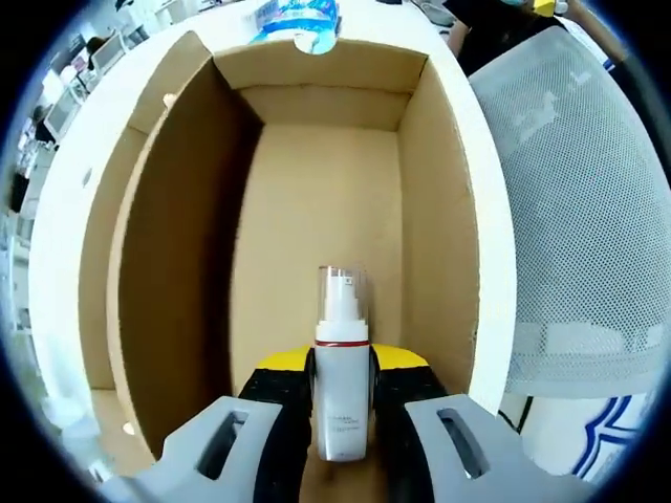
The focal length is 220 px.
does the open shoe box near 315,199 exceed 7.2 centimeters in distance from the camera
Return a boolean.
True
What's the depth of the white pump bottle near 342,377 in this frame, in centimeters?
9.6 centimeters
What's the z-distance of the point at 208,329 from the camera, in centimeters?
12.9 centimeters
The point at 179,181 is how far from the camera, in centimeters?
9.9 centimeters
Range to the point at 258,194, in centimeters?
16.2 centimeters
Depth check: is the point at 179,271 in front of the point at 306,217 from the camera's point of view? Return a boolean.
True
please estimate depth for the point at 333,143
Measure in centimeters.
17.5 centimeters
